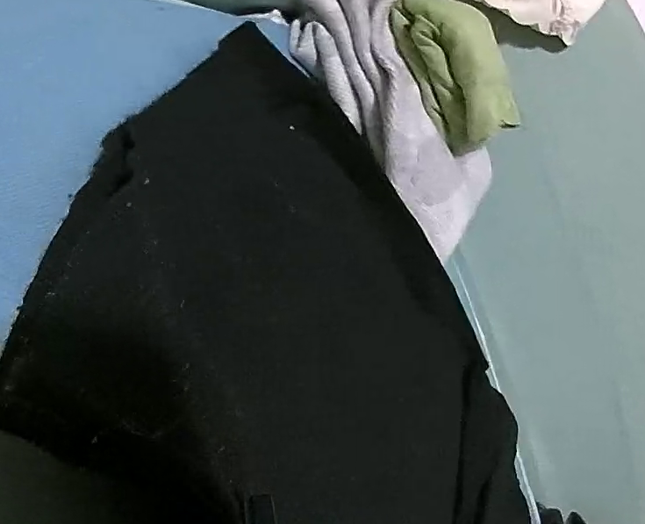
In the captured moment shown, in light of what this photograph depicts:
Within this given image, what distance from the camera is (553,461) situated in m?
0.703

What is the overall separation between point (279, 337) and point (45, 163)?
12.7cm

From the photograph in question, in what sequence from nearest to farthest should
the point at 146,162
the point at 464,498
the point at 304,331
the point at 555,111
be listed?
the point at 146,162 → the point at 304,331 → the point at 464,498 → the point at 555,111

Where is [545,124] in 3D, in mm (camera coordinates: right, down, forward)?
(276, -177, 613)

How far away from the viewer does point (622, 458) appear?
0.677m

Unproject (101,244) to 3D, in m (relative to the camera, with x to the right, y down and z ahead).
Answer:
(-0.066, -0.007, 0.154)

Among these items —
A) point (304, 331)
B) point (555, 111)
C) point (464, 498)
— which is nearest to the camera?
point (304, 331)

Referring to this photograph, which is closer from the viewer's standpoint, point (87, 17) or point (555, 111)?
point (87, 17)

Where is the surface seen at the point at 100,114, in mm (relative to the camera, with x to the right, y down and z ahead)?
(-83, -61, 194)

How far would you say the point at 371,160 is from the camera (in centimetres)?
35.5

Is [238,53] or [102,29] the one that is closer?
[102,29]

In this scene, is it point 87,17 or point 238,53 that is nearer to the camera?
point 87,17

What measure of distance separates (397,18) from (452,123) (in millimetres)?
102

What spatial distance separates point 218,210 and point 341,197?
12.1 cm

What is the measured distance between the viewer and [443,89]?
0.448 metres

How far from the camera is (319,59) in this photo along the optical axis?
0.408 meters

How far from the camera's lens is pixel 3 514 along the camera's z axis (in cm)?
10.6

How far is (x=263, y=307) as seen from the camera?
237mm

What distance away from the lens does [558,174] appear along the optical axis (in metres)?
0.623

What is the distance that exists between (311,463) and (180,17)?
256mm

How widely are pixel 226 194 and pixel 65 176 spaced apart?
8.3cm

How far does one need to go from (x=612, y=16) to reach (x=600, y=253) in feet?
0.999

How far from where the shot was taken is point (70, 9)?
20.4 cm
